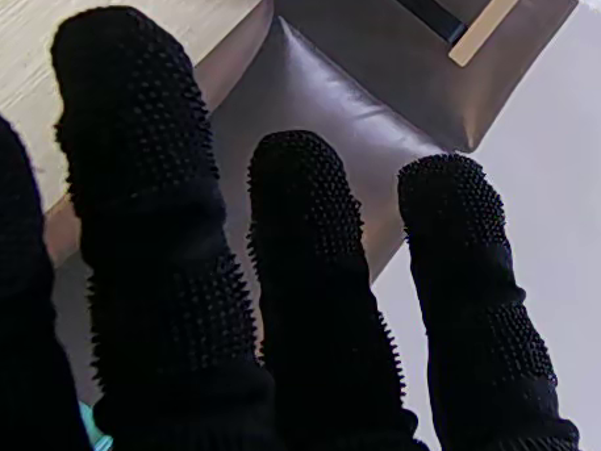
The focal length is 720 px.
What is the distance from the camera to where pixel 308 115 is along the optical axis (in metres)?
0.593

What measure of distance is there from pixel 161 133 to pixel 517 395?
64 millimetres

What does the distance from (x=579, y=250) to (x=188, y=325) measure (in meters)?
0.543

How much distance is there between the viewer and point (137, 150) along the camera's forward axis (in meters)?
0.077

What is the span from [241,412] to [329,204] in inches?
1.82

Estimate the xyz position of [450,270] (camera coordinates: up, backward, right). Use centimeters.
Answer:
(-0.7, -11.4, 2.4)

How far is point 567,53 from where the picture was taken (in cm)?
61.0

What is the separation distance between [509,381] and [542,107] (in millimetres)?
536

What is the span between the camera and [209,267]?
0.264 feet

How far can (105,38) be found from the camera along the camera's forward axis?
0.078 metres

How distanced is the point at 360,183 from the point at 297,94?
9.3cm

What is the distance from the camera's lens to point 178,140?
0.079 meters

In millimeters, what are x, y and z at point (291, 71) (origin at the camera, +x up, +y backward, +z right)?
(130, -599, -6)

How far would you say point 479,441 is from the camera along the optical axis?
4.06 inches

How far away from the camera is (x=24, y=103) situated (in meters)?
0.391

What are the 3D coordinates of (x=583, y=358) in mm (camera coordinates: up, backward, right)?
(-101, -548, 218)

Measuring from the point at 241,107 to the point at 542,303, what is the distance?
0.944 ft

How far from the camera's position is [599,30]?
61.7 cm
